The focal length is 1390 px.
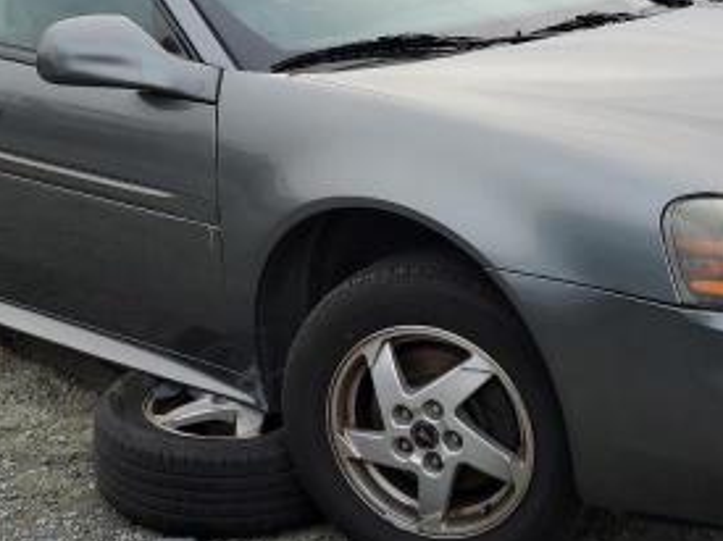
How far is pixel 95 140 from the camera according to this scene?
3.44 m

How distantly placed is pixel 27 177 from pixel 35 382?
0.85 metres

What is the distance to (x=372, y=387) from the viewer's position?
9.88 ft

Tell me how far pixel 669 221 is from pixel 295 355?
3.02 feet

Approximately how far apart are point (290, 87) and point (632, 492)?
3.84 feet

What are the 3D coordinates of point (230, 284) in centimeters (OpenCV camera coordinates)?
(-30, 3, 322)

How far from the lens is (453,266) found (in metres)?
2.84

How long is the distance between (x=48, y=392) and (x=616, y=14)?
200 cm

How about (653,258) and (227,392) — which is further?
(227,392)

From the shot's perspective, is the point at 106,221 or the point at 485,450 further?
the point at 106,221

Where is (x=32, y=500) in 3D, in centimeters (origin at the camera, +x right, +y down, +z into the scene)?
(-82, 57, 354)

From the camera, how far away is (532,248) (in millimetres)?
2637

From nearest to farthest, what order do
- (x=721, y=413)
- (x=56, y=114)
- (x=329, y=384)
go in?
(x=721, y=413) < (x=329, y=384) < (x=56, y=114)

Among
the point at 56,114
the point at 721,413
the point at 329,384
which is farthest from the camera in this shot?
the point at 56,114

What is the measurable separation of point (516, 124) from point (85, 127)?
1205 mm

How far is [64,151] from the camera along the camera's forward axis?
3.54 m

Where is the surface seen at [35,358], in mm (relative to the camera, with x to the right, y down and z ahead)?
(-1030, 277, 4466)

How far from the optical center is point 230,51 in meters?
3.25

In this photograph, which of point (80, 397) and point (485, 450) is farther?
point (80, 397)

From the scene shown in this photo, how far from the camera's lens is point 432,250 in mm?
2920

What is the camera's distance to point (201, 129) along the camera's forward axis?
3195 millimetres

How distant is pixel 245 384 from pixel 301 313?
253 millimetres

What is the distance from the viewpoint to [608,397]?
2.59 meters
